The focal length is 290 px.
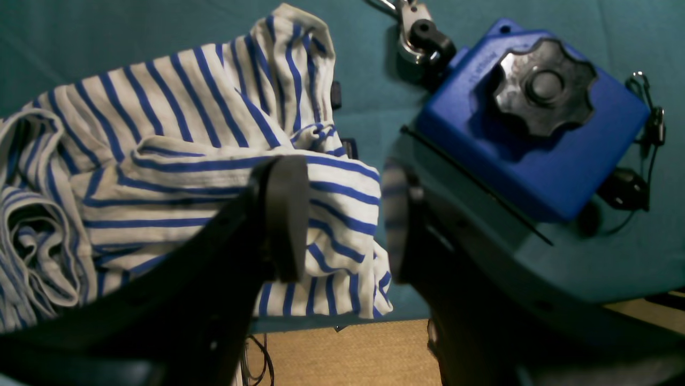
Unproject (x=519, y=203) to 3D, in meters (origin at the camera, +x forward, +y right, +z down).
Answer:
(0.212, 0.127, 0.008)

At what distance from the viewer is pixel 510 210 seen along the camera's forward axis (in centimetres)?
23.2

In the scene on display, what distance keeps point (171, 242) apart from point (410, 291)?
183 millimetres

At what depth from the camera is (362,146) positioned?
235mm

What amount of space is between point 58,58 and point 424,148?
0.31 metres

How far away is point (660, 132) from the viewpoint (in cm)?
23.5

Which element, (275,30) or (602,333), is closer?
(602,333)

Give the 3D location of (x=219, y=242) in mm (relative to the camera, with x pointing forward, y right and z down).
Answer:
(73, -31, 12)

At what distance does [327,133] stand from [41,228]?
8.66 inches

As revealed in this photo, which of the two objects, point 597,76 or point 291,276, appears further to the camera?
point 597,76

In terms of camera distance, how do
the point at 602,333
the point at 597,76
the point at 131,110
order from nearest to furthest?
the point at 602,333, the point at 597,76, the point at 131,110

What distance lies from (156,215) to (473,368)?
8.81 inches

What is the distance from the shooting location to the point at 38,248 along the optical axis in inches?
8.20

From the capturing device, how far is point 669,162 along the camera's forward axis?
0.783 feet

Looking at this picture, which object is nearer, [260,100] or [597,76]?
[597,76]

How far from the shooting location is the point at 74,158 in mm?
220

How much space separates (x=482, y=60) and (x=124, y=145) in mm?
269

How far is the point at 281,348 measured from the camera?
0.95 metres

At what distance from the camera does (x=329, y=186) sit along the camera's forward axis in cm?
17.2

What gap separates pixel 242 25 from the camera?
238mm

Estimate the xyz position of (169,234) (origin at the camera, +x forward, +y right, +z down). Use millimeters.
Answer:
(212, -127, 30)

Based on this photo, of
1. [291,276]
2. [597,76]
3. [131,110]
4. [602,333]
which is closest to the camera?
[602,333]

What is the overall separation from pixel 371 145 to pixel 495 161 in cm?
9.0
